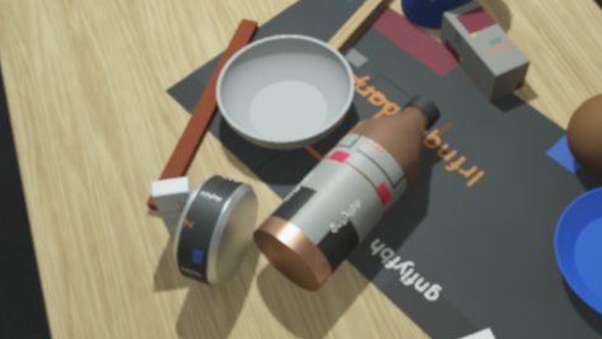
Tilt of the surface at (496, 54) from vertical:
90°
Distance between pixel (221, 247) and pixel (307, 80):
22.6cm
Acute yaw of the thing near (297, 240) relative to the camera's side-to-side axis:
50°
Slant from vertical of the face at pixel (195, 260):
28°
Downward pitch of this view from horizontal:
56°
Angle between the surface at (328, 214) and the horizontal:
21°
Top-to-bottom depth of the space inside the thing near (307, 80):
3.6cm
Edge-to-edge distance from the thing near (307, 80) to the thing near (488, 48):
11.1cm
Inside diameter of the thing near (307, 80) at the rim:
11.8cm
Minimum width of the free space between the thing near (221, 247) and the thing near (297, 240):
0.9cm
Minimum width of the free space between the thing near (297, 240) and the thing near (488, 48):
6.7cm
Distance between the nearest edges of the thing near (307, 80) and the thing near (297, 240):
1.6cm
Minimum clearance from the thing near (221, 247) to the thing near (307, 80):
5.1cm
